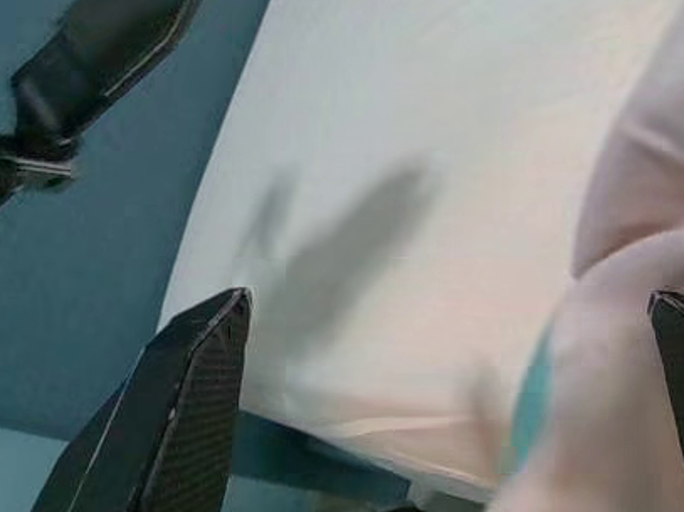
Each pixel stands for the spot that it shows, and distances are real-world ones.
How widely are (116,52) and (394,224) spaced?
16.6 centimetres

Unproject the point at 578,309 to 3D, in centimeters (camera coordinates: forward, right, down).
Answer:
(11.7, 4.1, 0.9)

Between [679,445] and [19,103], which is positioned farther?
[19,103]

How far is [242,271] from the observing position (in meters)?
0.486

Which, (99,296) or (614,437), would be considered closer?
(614,437)

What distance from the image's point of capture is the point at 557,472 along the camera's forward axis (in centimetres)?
10.7

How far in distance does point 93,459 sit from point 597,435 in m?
0.074

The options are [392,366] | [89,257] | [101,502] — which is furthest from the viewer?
[89,257]

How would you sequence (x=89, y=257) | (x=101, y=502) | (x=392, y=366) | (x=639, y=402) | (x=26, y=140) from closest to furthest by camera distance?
(x=101, y=502) → (x=639, y=402) → (x=26, y=140) → (x=392, y=366) → (x=89, y=257)

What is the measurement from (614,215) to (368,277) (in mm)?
214

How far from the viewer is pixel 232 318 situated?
103 mm

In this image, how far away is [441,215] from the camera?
29.6 centimetres

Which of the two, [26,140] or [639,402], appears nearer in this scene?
[639,402]

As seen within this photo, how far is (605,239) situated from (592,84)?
14.9cm

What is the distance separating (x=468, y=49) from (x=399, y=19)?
103 mm

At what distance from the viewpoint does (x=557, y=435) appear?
108 mm

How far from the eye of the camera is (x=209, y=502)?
0.086m

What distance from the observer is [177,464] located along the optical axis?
0.078 metres

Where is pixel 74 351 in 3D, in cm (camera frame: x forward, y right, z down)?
(60.4, -22.7, 8.1)

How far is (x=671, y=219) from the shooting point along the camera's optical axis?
0.107m

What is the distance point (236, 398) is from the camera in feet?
0.331

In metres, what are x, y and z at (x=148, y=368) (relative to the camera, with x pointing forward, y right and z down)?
(0.087, -0.024, 0.014)

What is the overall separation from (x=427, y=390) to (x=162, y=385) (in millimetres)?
190
